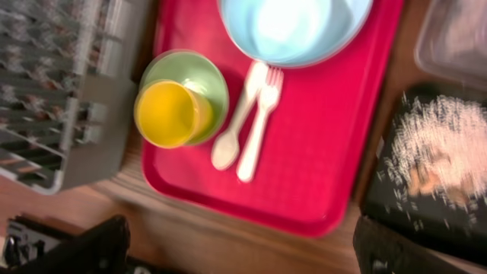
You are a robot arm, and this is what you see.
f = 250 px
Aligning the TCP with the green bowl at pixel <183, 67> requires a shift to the left.
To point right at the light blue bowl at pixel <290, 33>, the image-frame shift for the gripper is up.
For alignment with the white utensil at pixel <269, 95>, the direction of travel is right.
